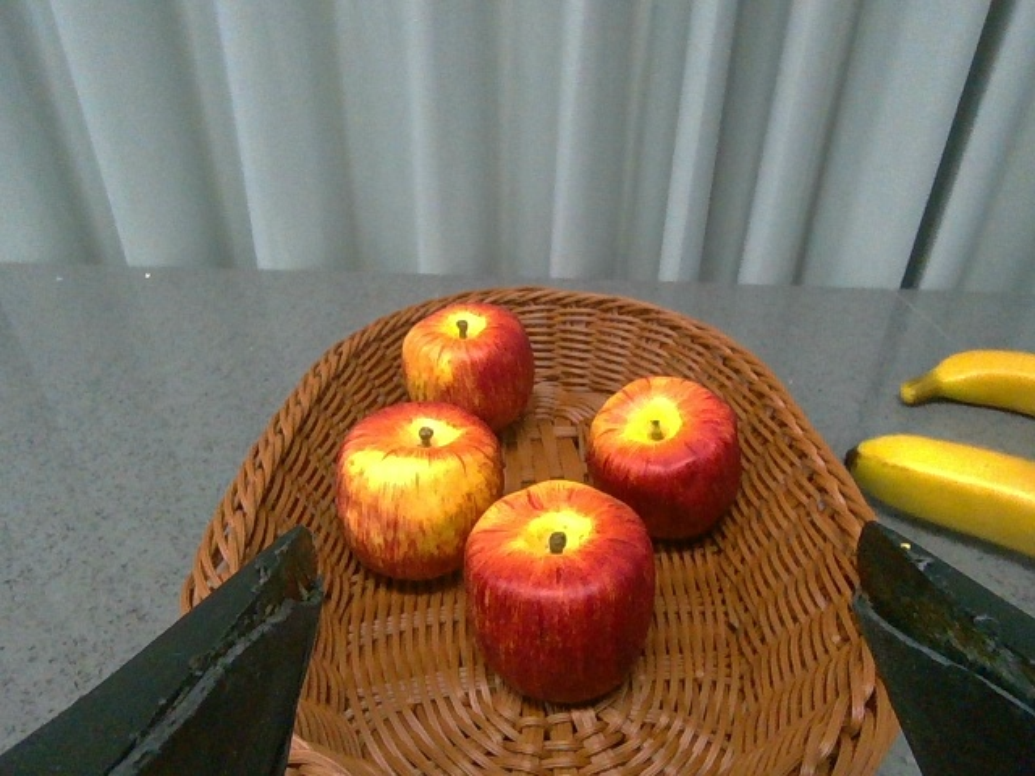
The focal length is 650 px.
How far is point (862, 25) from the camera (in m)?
0.547
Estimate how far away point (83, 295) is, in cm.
60.1
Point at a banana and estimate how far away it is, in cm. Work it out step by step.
Pixel: (975, 492)
Opposite edges: (934, 523), (961, 445)
Size in pixels = √((961 − 934)² + (523 − 445)²) = 83 px
Real size ≈ 4.2 cm
Distance from the camera = focal length × real size ÷ size in pixels = 650 × 4.2 ÷ 83 = 32.9 cm
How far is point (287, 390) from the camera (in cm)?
44.1
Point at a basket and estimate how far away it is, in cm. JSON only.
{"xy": [752, 683], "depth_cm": 22.9}
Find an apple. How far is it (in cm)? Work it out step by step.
Pixel: (558, 558)
Opposite edges: (559, 480), (559, 702)
Size in pixels = 702 − 480 = 222 px
Real size ≈ 7.5 cm
Distance from the camera = focal length × real size ÷ size in pixels = 650 × 7.5 ÷ 222 = 22.0 cm
